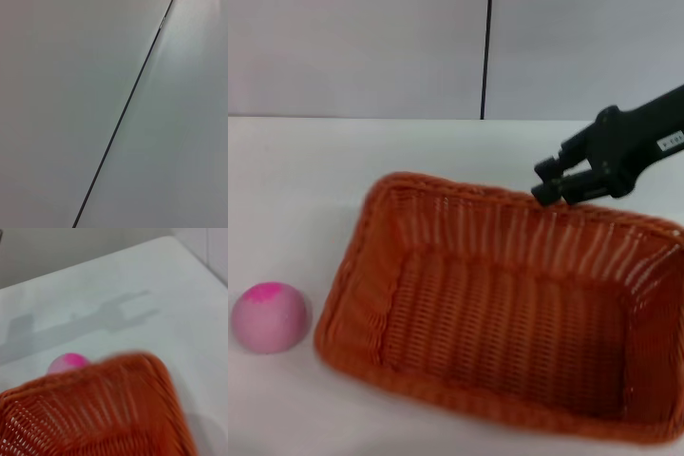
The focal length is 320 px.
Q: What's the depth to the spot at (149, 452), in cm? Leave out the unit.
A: 40.2
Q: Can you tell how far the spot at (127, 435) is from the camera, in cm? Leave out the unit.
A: 42.7
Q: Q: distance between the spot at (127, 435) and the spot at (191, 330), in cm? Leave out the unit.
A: 20.1
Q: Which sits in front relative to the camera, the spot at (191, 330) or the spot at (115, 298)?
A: spot at (191, 330)
